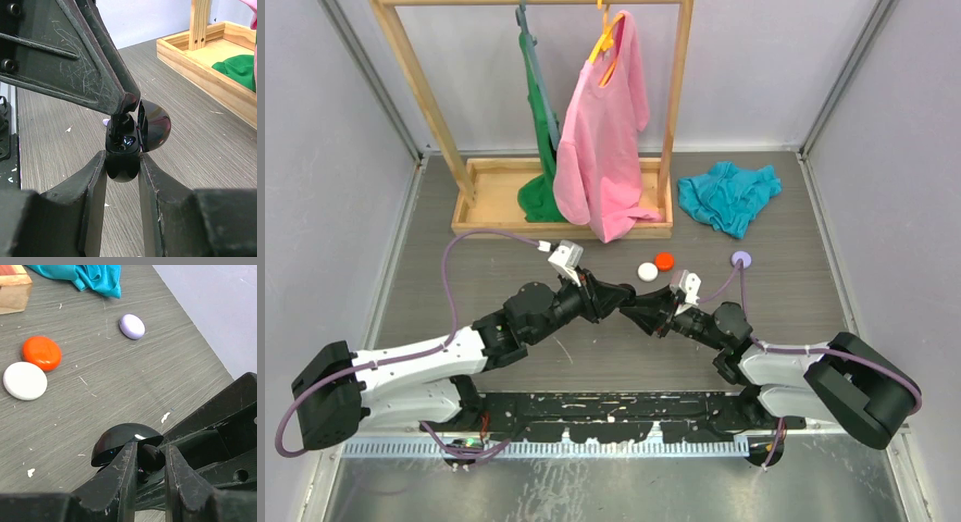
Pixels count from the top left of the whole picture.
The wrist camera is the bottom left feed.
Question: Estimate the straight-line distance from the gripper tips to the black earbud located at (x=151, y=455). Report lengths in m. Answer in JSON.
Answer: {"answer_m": 0.007}

